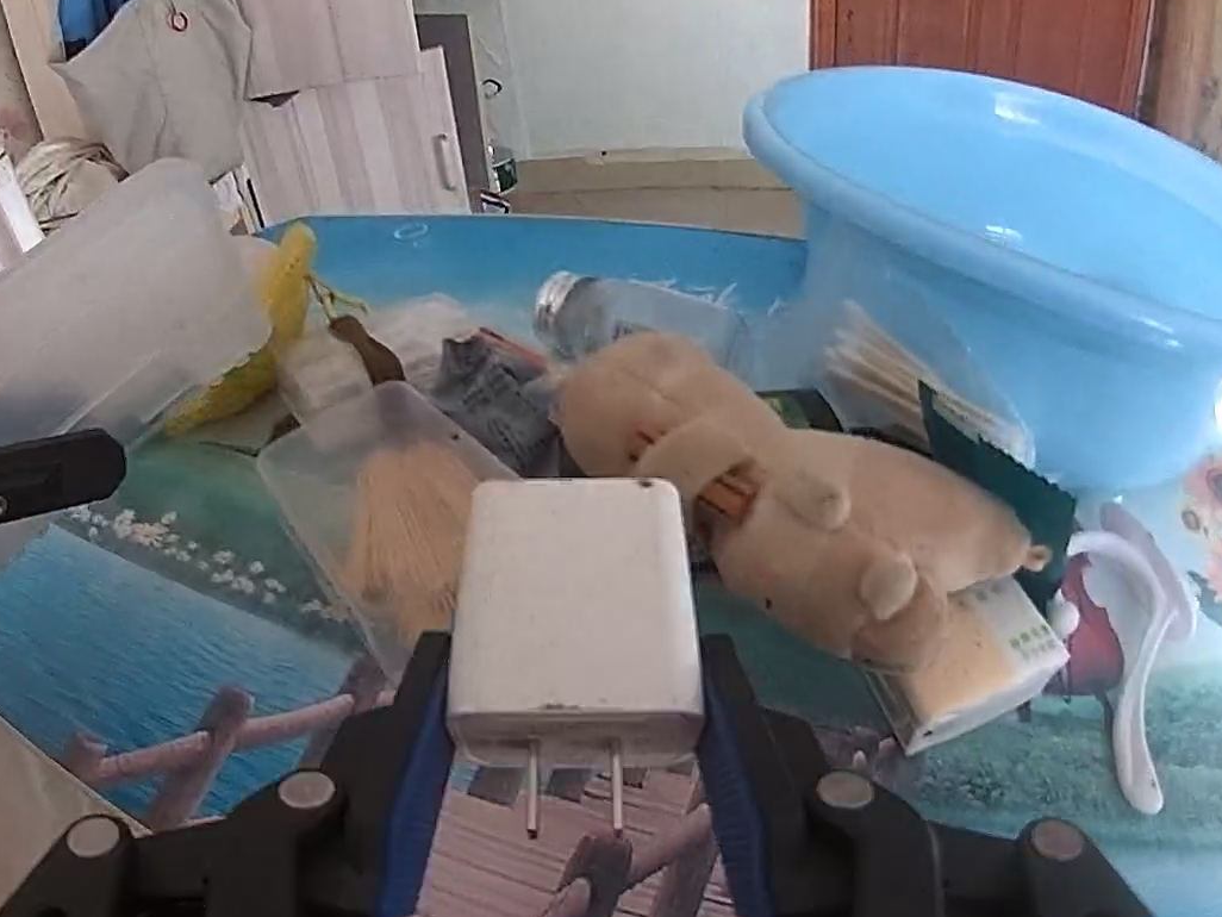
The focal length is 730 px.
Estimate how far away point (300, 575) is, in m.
0.220
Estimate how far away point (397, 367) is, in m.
0.246
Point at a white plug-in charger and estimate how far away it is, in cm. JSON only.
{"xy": [574, 627], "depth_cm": 11.1}
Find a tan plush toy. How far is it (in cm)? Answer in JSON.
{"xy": [853, 541], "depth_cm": 13.6}
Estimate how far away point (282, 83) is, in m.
0.890
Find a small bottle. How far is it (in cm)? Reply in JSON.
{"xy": [581, 314], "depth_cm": 26.7}
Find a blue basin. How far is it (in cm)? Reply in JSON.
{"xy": [918, 160], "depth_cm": 30.6}
